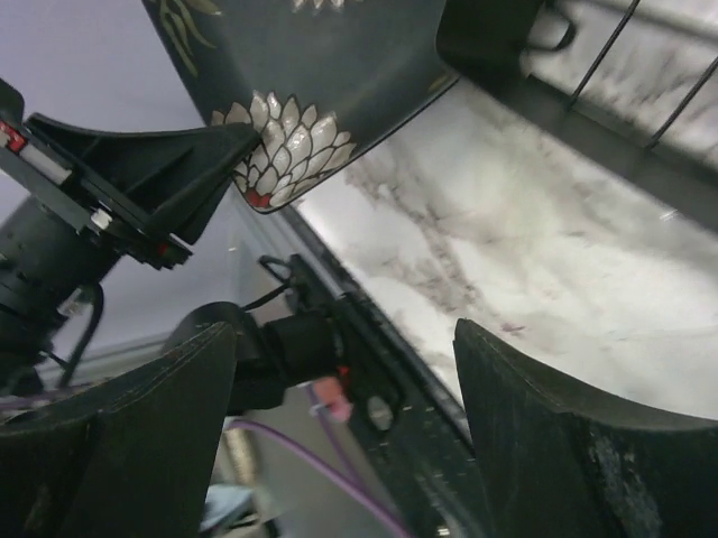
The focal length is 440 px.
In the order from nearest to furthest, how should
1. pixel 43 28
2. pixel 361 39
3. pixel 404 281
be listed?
1. pixel 361 39
2. pixel 404 281
3. pixel 43 28

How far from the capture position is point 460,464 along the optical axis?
0.31 m

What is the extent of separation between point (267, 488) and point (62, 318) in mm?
580

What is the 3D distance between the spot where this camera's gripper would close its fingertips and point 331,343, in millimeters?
252

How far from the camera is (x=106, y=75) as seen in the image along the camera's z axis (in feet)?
1.43

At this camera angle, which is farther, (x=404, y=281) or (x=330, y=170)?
(x=404, y=281)

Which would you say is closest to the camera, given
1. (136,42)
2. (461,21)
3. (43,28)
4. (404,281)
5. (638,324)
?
(461,21)

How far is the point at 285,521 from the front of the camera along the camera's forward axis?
670 millimetres

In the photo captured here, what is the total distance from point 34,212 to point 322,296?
24.6 cm

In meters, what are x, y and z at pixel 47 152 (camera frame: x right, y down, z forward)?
(-0.163, -0.062, 0.226)

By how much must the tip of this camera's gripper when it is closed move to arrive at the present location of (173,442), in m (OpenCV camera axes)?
(-0.036, 0.018, -0.052)

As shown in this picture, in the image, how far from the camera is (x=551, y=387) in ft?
0.28

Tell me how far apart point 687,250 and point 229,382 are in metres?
0.18

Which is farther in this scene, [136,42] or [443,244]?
[136,42]

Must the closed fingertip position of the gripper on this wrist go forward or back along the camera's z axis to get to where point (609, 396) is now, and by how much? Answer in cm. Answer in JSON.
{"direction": "back", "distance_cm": 6.7}

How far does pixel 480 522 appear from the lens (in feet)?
0.99

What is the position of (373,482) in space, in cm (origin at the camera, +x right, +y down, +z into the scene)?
(1.1, 20.0, 41.5)

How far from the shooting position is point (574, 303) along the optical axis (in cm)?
21.5

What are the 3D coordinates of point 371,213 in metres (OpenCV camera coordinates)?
(0.008, -0.045, 0.344)

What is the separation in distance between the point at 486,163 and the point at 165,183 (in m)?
0.18

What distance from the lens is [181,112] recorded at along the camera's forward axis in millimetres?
495

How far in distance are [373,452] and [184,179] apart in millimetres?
289

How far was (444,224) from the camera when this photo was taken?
11.01 inches

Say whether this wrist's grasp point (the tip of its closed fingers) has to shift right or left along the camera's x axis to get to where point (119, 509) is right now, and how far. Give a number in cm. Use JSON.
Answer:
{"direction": "left", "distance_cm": 3.7}

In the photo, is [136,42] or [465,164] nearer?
[465,164]

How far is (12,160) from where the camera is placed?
223mm

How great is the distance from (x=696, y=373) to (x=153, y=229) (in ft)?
0.84
